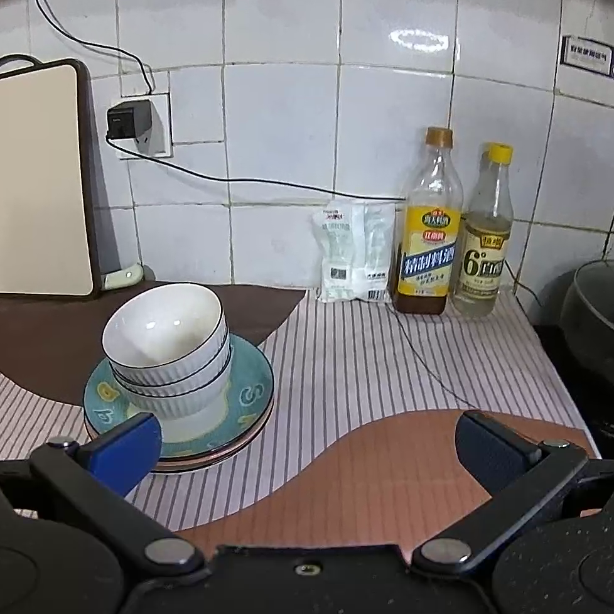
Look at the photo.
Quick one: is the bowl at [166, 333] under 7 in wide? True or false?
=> true
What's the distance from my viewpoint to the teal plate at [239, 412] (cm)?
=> 46.5
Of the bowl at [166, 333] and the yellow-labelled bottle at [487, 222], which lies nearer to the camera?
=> bowl
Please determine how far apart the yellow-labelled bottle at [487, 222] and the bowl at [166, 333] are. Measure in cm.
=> 44.0
